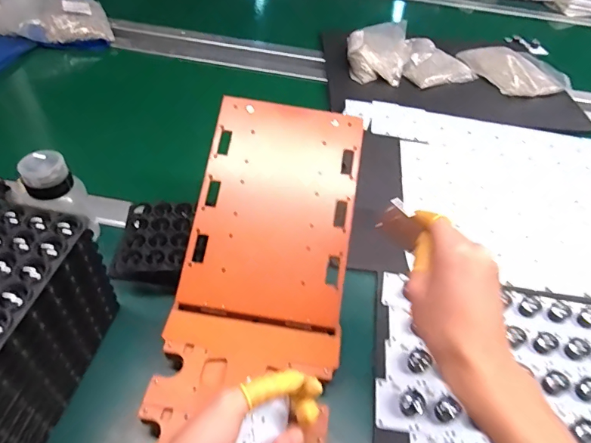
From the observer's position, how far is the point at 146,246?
1.530 feet

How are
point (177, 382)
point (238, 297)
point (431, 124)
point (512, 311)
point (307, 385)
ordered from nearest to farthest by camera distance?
point (307, 385)
point (177, 382)
point (238, 297)
point (512, 311)
point (431, 124)

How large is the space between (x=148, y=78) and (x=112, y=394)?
0.672 metres

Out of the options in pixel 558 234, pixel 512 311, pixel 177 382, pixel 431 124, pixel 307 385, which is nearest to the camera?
pixel 307 385

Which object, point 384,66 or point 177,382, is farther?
point 384,66

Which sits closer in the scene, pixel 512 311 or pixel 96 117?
pixel 512 311

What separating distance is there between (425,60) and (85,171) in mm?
754

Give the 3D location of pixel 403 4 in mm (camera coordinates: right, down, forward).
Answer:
(307, -613, 1206)

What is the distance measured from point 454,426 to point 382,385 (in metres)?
0.073

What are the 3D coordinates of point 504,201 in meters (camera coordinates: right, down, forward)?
(0.305, -0.029, 0.622)

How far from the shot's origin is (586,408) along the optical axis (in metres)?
0.418

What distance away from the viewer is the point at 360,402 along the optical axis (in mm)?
408

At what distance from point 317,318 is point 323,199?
123mm

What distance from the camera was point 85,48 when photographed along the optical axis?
0.840 meters

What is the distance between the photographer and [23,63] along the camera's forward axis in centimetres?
82.3

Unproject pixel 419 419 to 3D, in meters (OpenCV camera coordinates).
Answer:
(0.117, 0.186, 0.400)

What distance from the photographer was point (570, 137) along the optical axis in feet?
2.413

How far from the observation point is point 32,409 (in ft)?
1.089

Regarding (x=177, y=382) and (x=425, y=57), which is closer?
(x=177, y=382)

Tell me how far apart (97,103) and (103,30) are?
14.3 centimetres

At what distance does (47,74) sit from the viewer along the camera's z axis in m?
0.853

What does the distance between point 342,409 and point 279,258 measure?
0.156 meters

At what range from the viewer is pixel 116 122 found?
35.60 inches
